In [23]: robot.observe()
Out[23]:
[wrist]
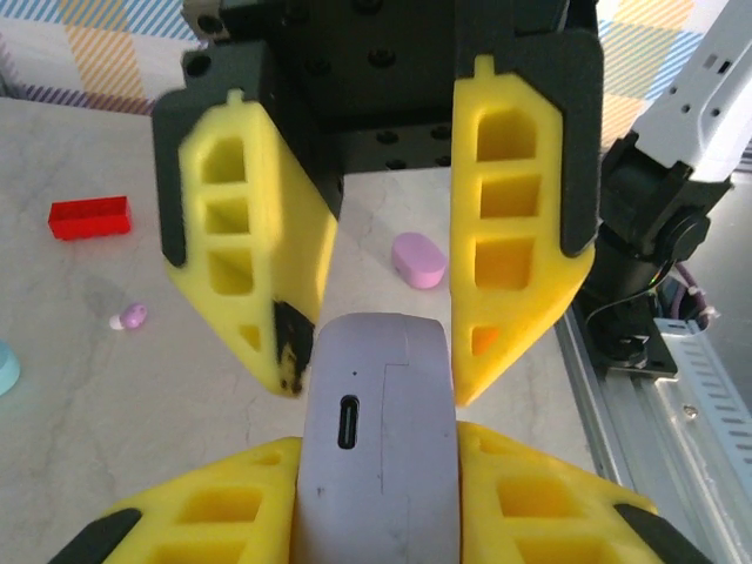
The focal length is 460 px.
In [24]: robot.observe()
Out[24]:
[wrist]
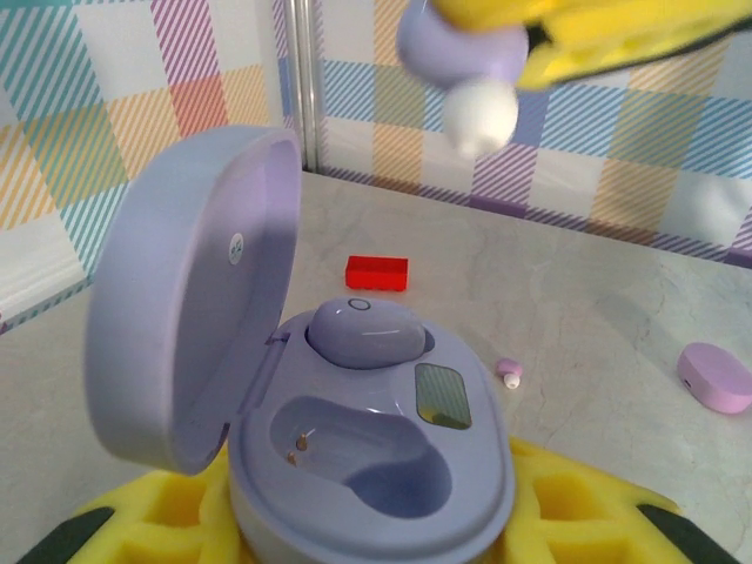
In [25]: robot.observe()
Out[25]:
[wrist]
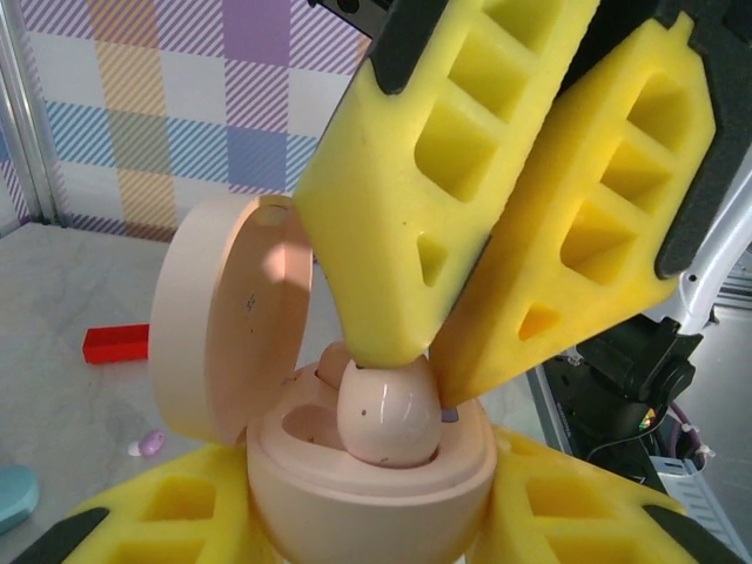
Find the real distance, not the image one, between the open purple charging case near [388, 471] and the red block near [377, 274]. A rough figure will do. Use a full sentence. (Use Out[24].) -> The distance from the open purple charging case near [388, 471] to the red block near [377, 274] is 16in.
